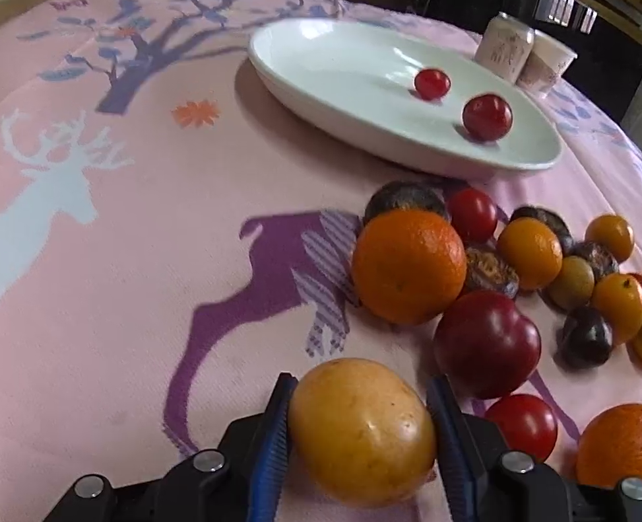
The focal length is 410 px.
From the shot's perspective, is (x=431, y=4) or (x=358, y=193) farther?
(x=431, y=4)

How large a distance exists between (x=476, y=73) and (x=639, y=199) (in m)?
0.215

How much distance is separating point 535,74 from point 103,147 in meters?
0.517

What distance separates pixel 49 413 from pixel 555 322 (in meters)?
0.233

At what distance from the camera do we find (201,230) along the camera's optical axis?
0.178 metres

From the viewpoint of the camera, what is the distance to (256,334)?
14.9 centimetres

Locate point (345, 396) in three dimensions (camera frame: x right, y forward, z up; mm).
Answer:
(6, 94, -33)

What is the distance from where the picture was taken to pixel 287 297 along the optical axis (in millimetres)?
163

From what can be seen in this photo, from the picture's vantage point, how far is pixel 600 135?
1.407 ft

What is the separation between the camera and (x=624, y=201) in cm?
31.5

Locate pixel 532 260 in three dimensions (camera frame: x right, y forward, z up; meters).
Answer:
(0.104, 0.181, 0.001)

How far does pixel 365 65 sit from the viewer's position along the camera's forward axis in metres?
0.346

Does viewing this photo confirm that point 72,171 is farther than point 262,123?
No

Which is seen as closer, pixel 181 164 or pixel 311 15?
pixel 181 164

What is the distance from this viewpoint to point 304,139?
24.5 centimetres

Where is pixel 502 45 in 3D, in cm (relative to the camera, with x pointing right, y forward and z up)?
(22.1, 42.5, 27.7)

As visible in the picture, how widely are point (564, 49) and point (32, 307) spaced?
62.4cm

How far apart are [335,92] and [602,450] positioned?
0.285m

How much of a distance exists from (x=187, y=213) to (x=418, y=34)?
0.492 meters

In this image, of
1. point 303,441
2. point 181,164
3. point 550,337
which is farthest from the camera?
point 181,164

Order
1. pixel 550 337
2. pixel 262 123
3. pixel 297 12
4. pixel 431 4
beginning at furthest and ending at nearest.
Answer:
pixel 431 4 → pixel 297 12 → pixel 262 123 → pixel 550 337

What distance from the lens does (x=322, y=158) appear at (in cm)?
23.5

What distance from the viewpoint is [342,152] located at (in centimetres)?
24.3
